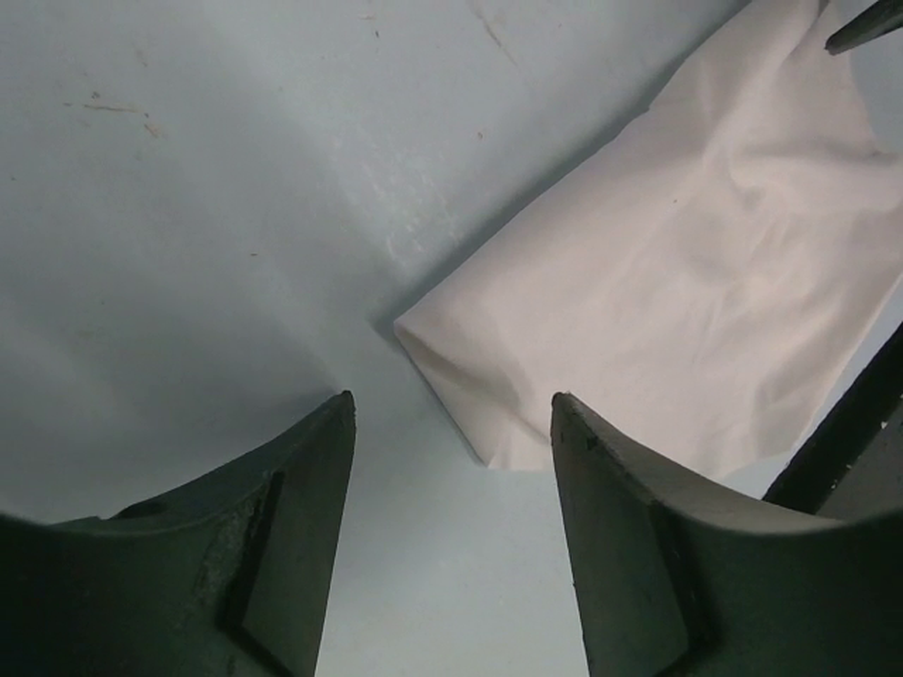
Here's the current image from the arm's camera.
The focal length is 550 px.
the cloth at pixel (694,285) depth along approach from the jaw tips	66 millimeters.
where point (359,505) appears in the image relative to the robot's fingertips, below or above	Below.
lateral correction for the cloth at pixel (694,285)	Right.
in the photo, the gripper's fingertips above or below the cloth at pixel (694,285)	Below.
